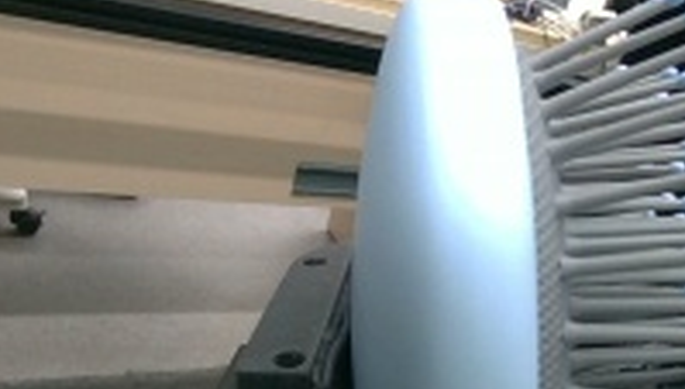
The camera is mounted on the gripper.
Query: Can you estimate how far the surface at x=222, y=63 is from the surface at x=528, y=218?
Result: Approximately 1252 mm.
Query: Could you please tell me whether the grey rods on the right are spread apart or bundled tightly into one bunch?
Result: The grey rods are spread apart, fanning outward.
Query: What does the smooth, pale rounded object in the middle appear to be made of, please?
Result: It looks like plastic.
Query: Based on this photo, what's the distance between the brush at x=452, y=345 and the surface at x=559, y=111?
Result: I'd say 40 mm.
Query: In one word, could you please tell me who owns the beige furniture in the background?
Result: Unknown
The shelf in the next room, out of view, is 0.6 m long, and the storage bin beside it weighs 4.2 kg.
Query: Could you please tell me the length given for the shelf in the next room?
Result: 0.6 m
